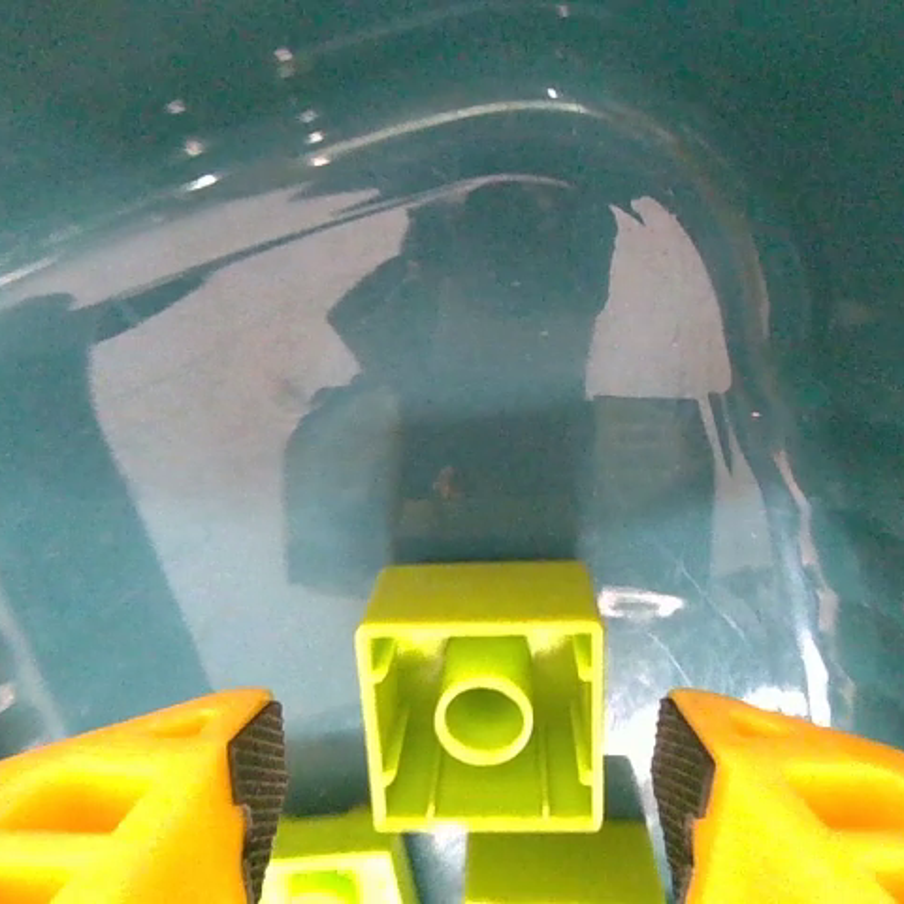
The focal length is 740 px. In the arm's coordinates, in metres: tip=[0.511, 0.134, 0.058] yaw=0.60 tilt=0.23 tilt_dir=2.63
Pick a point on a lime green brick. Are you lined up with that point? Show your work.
Lime green brick: at (605, 867)
Going straight down, the gripper lands at: (473, 692)
Error right in the picture ≈ 0.020 m
Error up in the picture ≈ -0.039 m
Picture right, in the arm's axes = (cos(yaw), sin(yaw)) = (cos(0.60), sin(0.60)) = (0.825, 0.565)
Picture up, in the arm's axes = (-sin(yaw), cos(yaw)) = (-0.565, 0.825)
Move = error right × picture right + error up × picture up = 0.020 × (0.825, 0.565) + (-0.039) × (-0.565, 0.825) = (0.039, -0.021) m
Target = tip + move = (0.511, 0.134) + (0.039, -0.021) = (0.550, 0.113) m
Length of the move = √(0.039² + (-0.021)²) = 0.044 m
Lined up (within 0.02 m)? 0.044 ≥ 0.02, so no
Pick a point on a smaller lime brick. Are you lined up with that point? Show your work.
Smaller lime brick: at (481, 658)
Going straight down, the gripper lands at: (473, 692)
Error right in the picture ≈ 0.000 m
Error up in the picture ≈ 0.004 m
Picture right, in the arm's axes = (cos(yaw), sin(yaw)) = (cos(0.60), sin(0.60)) = (0.825, 0.565)
Picture up, in the arm's axes = (-sin(yaw), cos(yaw)) = (-0.565, 0.825)
Move = error right × picture right + error up × picture up = 0.000 × (0.825, 0.565) + 0.004 × (-0.565, 0.825) = (-0.002, 0.003) m
Target = tip + move = (0.511, 0.134) + (-0.002, 0.003) = (0.509, 0.137) m
Length of the move = √((-0.002)² + 0.003²) = 0.004 m
Lined up (within 0.02 m)? 0.004 < 0.02, so yes
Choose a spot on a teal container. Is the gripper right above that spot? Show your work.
Teal container: at (258, 302)
Going straight down, the gripper lands at: (473, 692)
Error right in the picture ≈ -0.033 m
Error up in the picture ≈ 0.051 m
Picture right, in the arm's axes = (cos(yaw), sin(yaw)) = (cos(0.60), sin(0.60)) = (0.825, 0.565)
Picture up, in the arm's axes = (-sin(yaw), cos(yaw)) = (-0.565, 0.825)
Move = error right × picture right + error up × picture up = -0.033 × (0.825, 0.565) + 0.051 × (-0.565, 0.825) = (-0.056, 0.023) m
Target = tip + move = (0.511, 0.134) + (-0.056, 0.023) = (0.455, 0.157) m
Length of the move = √((-0.056)² + 0.023²) = 0.061 m
Lined up (within 0.02 m)? 0.061 ≥ 0.02, so no
